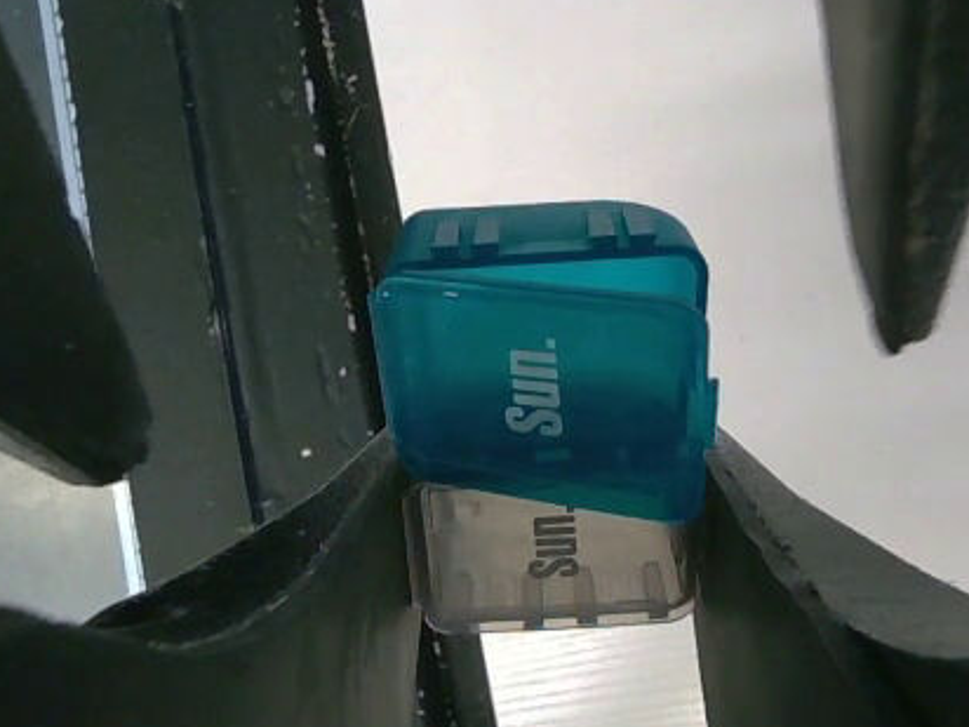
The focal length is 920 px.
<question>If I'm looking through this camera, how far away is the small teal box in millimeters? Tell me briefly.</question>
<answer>It's 116 mm away.</answer>
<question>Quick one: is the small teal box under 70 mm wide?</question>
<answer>Yep.</answer>
